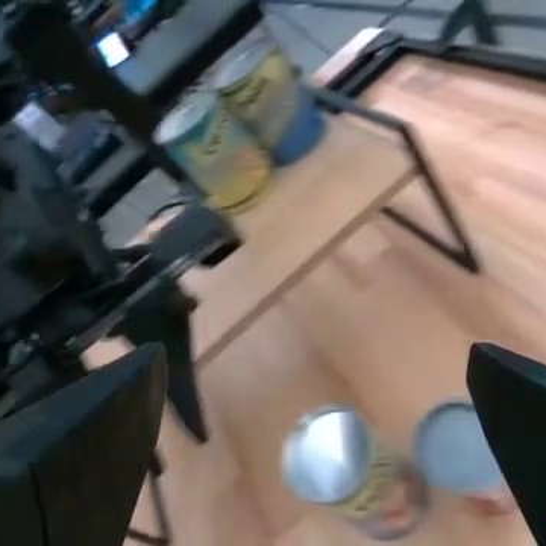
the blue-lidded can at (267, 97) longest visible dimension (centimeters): 10.7
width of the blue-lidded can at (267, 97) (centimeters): 6.0
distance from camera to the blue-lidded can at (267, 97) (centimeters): 43.1
